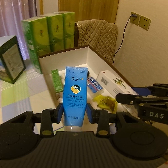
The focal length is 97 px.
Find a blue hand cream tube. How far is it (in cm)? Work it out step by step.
Location: (74, 95)
Opposite edges: (62, 96), (87, 97)
Apparent size = sqrt((87 - 62)^2 + (97 - 96)^2) = 25 px
Actual size ≈ 4.1 cm
Depth = focal length * actual size / apparent size = 97 * 4.1 / 25 = 15.9 cm
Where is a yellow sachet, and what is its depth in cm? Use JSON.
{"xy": [106, 103], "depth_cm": 35.1}
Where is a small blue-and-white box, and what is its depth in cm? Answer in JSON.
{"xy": [95, 86], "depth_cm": 38.8}
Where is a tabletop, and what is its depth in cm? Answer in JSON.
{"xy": [13, 98], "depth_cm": 36.2}
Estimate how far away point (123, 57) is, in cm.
77.5
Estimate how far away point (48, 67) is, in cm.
42.7
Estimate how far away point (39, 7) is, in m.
0.625
